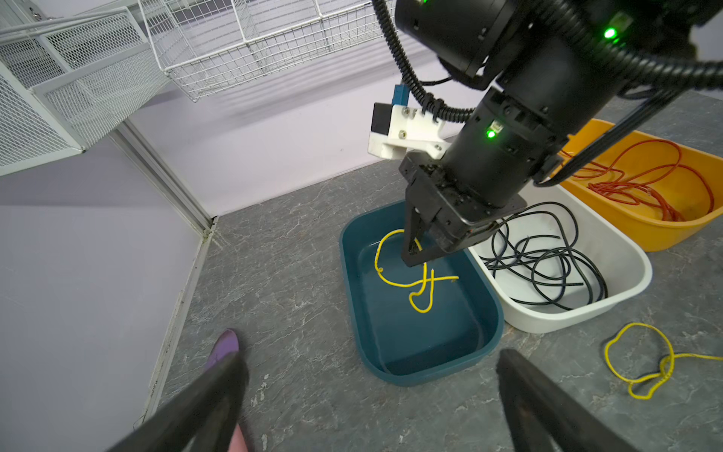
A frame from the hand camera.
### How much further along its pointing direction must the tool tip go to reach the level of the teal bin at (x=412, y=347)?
16.3 cm

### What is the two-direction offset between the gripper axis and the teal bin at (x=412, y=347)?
6.3 cm right and 19.3 cm down

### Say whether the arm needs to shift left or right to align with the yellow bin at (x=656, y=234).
right

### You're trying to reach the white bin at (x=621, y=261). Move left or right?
right

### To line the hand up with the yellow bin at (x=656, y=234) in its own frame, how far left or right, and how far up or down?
35.7 cm right and 6.3 cm down

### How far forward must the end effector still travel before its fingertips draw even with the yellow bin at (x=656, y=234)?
20.5 cm

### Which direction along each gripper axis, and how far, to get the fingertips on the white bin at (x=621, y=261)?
30.0 cm right, 8.3 cm down and 18.1 cm forward

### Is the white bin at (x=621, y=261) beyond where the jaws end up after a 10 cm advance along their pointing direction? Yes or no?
yes

